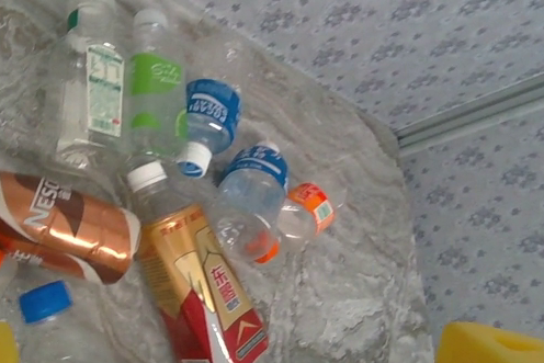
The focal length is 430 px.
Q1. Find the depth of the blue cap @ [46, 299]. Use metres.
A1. About 0.258m

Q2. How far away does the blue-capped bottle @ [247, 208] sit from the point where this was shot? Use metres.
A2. About 0.376m

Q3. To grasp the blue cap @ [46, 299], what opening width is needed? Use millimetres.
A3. About 18mm

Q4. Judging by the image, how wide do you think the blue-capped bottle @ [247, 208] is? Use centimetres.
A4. About 6.1cm

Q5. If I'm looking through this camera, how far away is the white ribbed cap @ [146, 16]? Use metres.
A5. About 0.406m

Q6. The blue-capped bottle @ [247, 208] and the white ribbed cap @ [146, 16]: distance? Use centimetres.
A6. About 20.5cm

